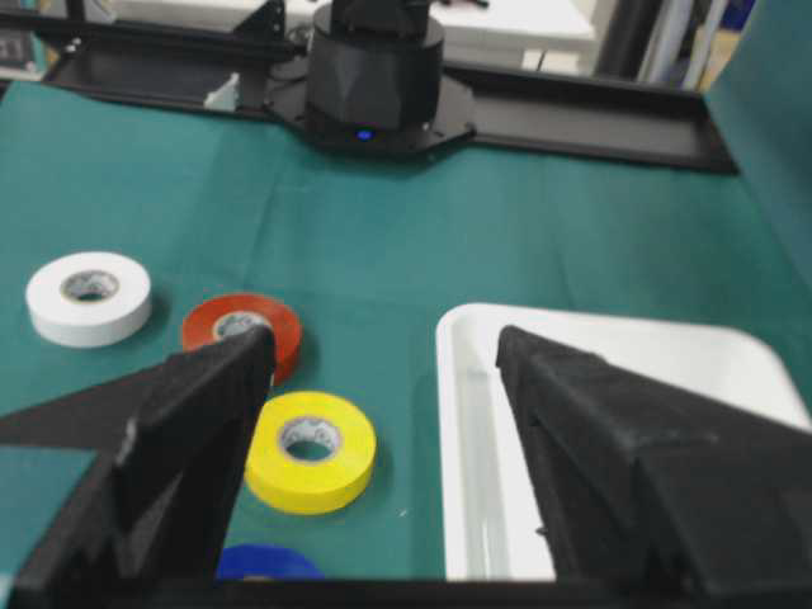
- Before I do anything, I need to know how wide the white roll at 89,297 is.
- roughly 7.3 centimetres
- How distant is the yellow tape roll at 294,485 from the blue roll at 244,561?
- roughly 5.0 centimetres
